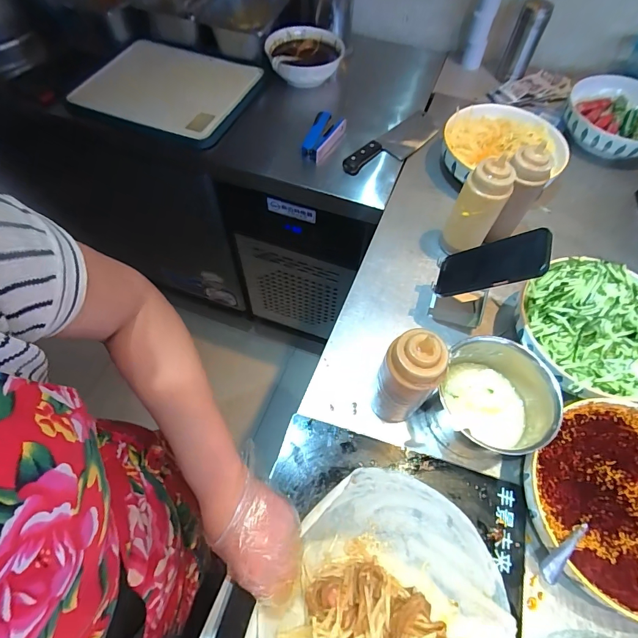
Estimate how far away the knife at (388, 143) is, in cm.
79.8
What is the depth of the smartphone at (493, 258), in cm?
51.7
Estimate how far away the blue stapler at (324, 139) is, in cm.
78.5
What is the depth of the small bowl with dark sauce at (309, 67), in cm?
90.1
